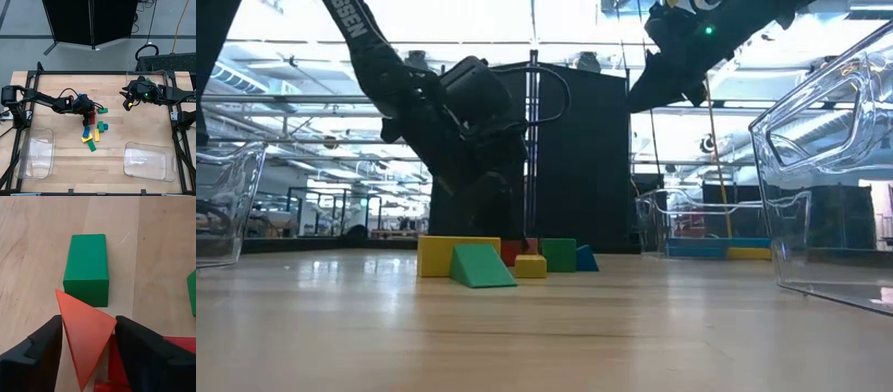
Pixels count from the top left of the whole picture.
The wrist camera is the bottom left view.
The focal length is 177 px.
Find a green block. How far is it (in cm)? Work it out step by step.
Location: (86, 267)
Opposite edges: (64, 270), (107, 270)
Span in the image = 107 − 64 = 43 px
Real span ≈ 2.8 cm
Depth = focal length × real span ÷ span in the image = 177 × 2.8 ÷ 43 = 11.5 cm
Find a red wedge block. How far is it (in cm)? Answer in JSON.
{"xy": [84, 331], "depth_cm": 9.6}
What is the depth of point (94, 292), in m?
0.119
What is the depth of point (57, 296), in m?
0.105
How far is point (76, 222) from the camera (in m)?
0.161
